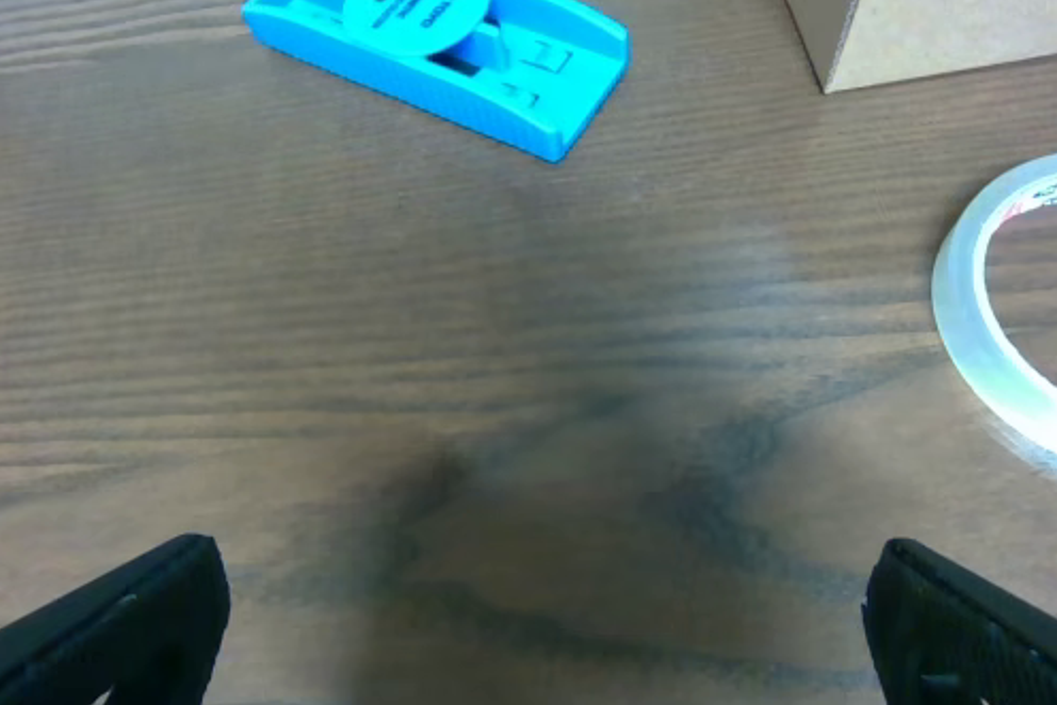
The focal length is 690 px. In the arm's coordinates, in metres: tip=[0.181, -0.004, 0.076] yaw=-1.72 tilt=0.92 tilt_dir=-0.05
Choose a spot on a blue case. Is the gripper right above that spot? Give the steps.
Blue case: pixel (423, 24)
Spot straight below the gripper: (578, 620)
Gap right in the picture: about -0.048 m
Gap up in the picture: about 0.186 m
Picture right, in the arm's axes = (cos(yaw), sin(yaw)) = (cos(-1.72), sin(-1.72)) = (-0.149, -0.989)
Picture up, in the arm's axes = (-sin(yaw), cos(yaw)) = (0.989, -0.149)
Move = gap right * picture right + gap up * picture up = -0.048 * (-0.149, -0.989) + 0.186 * (0.989, -0.149) = (0.191, 0.020) m
Goal = tip + move = (0.181, -0.004) + (0.191, 0.020) = (0.372, 0.016) m
Length of the move = sqrt(0.191^2 + 0.020^2) = 0.192 m
Lined up (within 0.02 m)? 0.192 >= 0.02, so no
